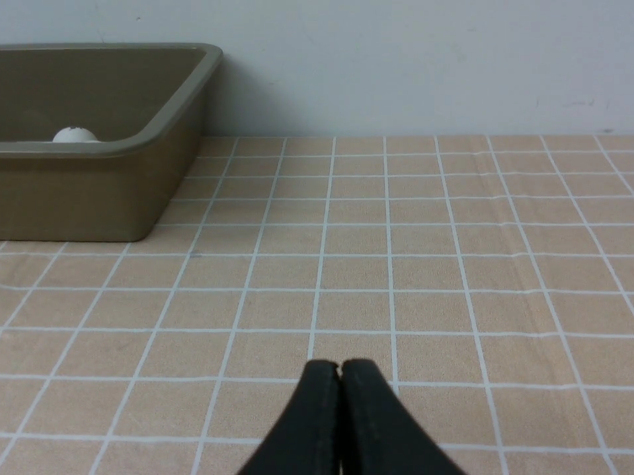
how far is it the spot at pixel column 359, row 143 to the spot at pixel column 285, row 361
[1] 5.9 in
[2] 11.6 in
[2]
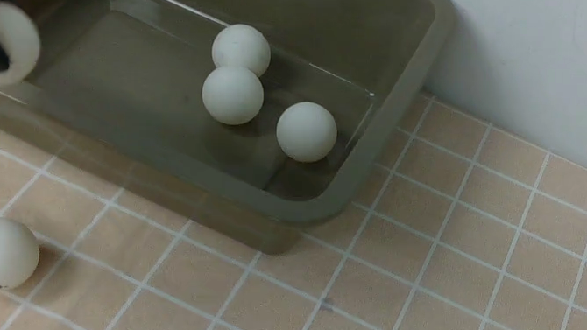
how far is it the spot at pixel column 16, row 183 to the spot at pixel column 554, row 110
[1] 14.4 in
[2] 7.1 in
[1]
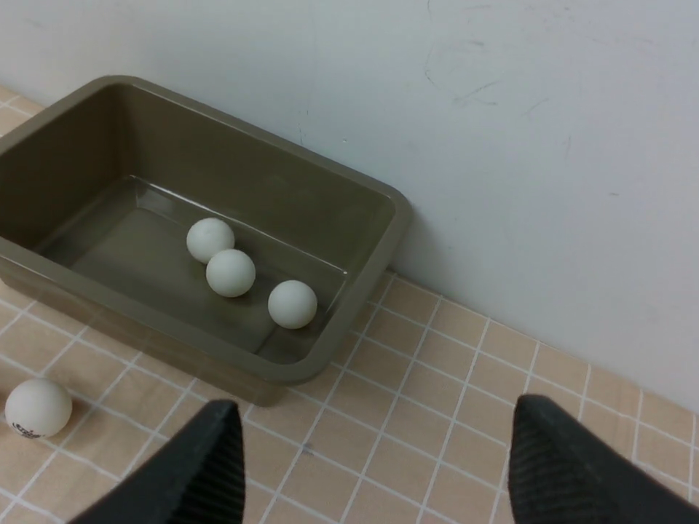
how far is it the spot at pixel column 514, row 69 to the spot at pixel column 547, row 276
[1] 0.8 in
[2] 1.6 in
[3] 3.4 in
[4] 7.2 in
[4]
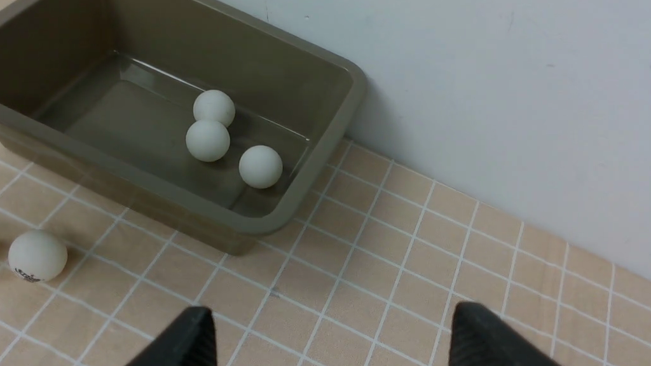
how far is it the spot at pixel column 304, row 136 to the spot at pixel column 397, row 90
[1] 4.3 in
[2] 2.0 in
[1]
